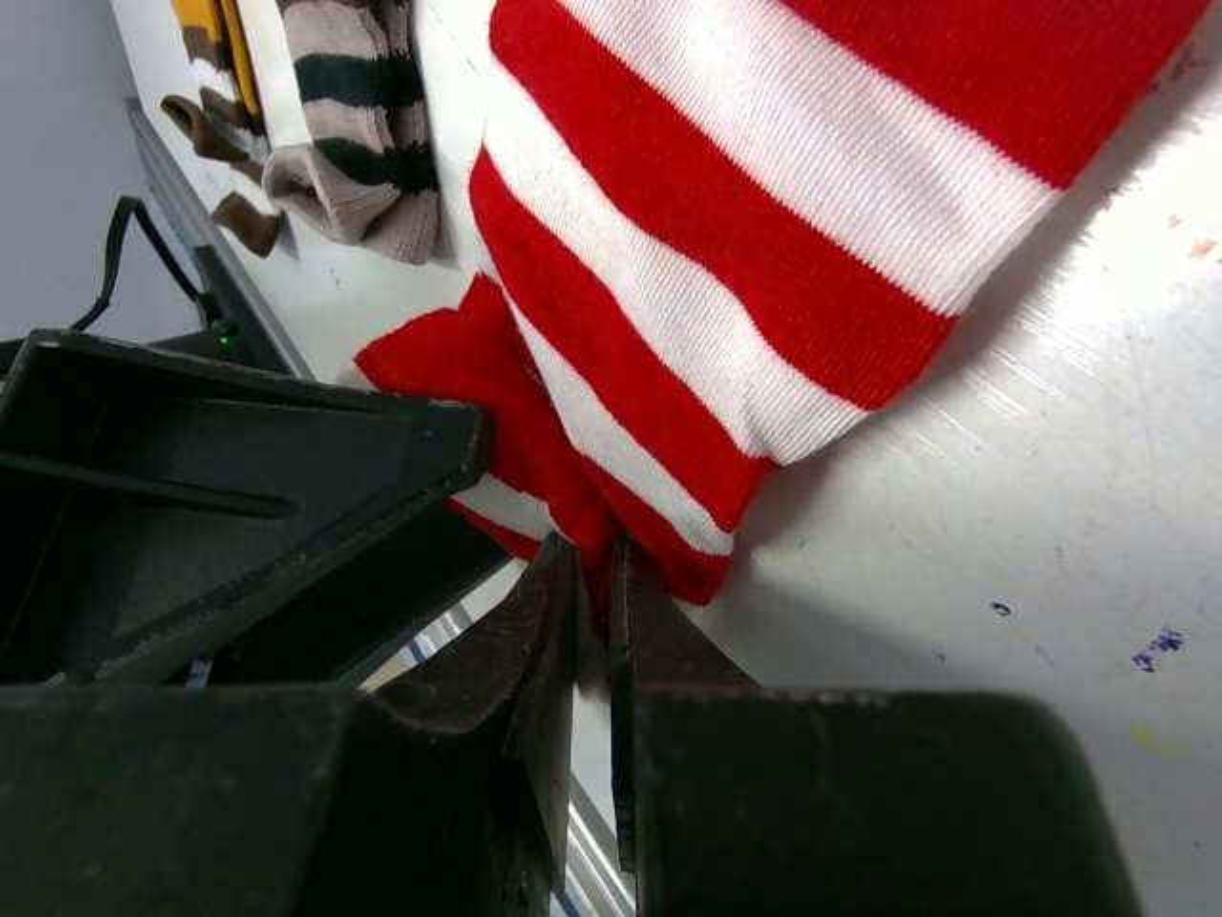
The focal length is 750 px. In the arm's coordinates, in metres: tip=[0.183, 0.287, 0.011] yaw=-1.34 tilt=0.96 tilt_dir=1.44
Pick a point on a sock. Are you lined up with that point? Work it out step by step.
Sock: at (363, 182)
Spot straight below the gripper: (632, 532)
Error right in the picture ≈ -0.087 m
Error up in the picture ≈ 0.055 m
Picture right, in the arm's axes = (cos(yaw), sin(yaw)) = (cos(-1.34), sin(-1.34)) = (0.229, -0.973)
Picture up, in the arm's axes = (-sin(yaw), cos(yaw)) = (0.973, 0.229)
Move = error right · picture right + error up · picture up = -0.087 · (0.229, -0.973) + 0.055 · (0.973, 0.229) = (0.034, 0.097) m
Target = tip + move = (0.183, 0.287) + (0.034, 0.097) = (0.217, 0.384) m
Length of the move = √(0.034² + 0.097²) = 0.103 m
Lined up (within 0.02 m)? 0.103 ≥ 0.02, so no
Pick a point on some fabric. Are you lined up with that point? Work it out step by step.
Fabric: at (222, 128)
Spot straight below the gripper: (632, 532)
Error right in the picture ≈ -0.251 m
Error up in the picture ≈ 0.046 m
Picture right, in the arm's axes = (cos(yaw), sin(yaw)) = (cos(-1.34), sin(-1.34)) = (0.229, -0.973)
Picture up, in the arm's axes = (-sin(yaw), cos(yaw)) = (0.973, 0.229)
Move = error right · picture right + error up · picture up = -0.251 · (0.229, -0.973) + 0.046 · (0.973, 0.229) = (-0.013, 0.255) m
Target = tip + move = (0.183, 0.287) + (-0.013, 0.255) = (0.170, 0.542) m
Length of the move = √((-0.013)² + 0.255²) = 0.255 m
Lined up (within 0.02 m)? 0.255 ≥ 0.02, so no
